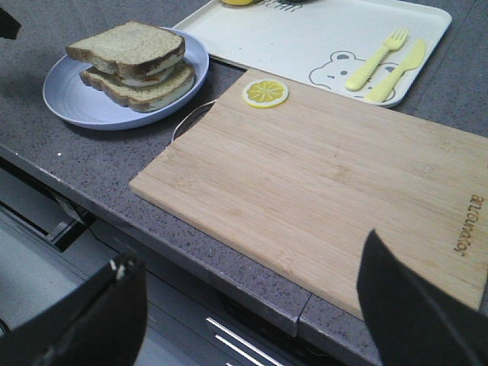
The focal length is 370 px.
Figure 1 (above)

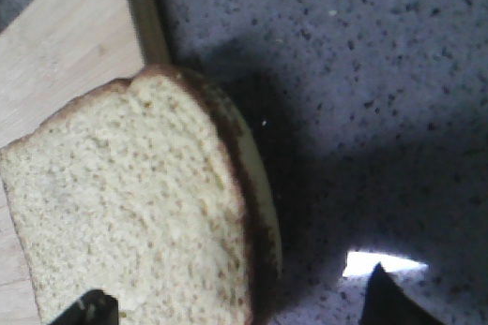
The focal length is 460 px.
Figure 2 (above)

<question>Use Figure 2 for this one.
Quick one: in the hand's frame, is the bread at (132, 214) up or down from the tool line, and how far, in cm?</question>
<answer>Up 0.2 centimeters</answer>
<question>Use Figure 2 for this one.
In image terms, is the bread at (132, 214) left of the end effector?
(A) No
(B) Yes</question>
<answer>(B) Yes</answer>
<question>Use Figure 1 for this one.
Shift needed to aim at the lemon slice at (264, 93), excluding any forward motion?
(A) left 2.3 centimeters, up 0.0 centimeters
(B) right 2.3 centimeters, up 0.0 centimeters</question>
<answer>(B) right 2.3 centimeters, up 0.0 centimeters</answer>
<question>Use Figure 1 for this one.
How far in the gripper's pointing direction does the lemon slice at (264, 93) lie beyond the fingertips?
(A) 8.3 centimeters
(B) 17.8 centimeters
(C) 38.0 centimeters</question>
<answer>(C) 38.0 centimeters</answer>
